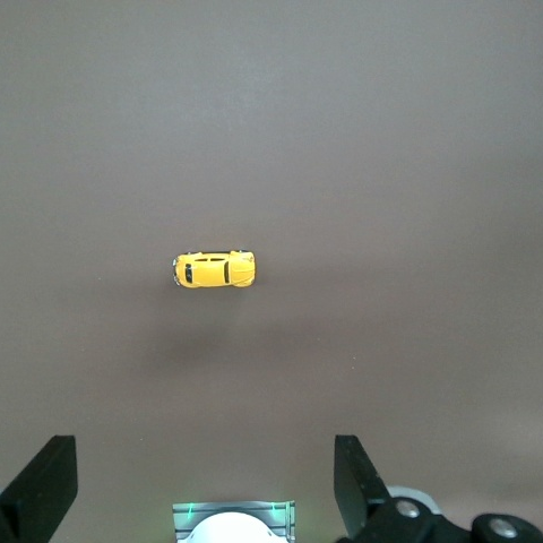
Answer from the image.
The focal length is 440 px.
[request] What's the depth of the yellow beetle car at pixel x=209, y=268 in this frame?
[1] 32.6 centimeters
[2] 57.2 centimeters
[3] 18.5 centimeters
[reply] [2]
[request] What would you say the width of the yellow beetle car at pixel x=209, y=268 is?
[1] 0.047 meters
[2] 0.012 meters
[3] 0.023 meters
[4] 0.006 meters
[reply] [1]
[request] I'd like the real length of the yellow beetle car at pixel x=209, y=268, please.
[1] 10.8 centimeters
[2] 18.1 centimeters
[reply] [1]
